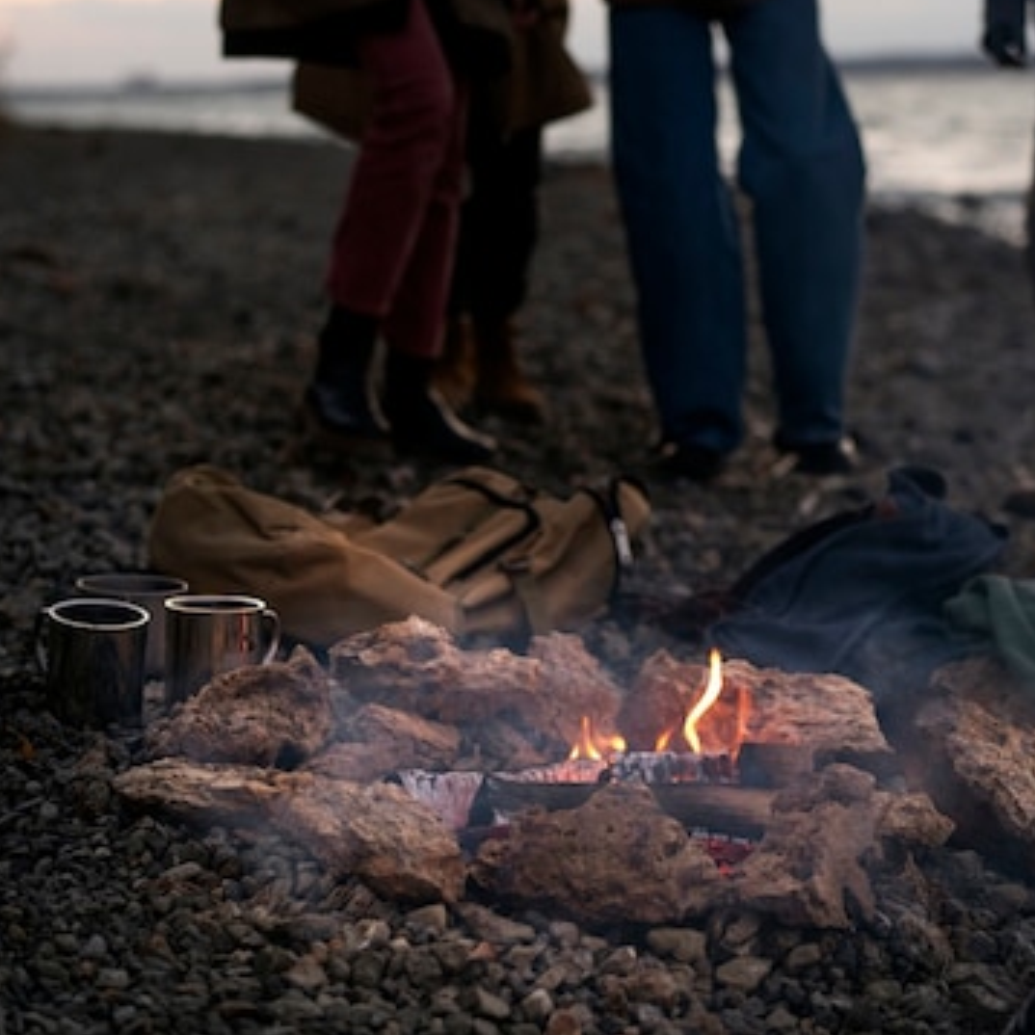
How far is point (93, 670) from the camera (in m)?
3.188
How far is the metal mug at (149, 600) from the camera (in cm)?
350.0
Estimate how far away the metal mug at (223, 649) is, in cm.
327.7
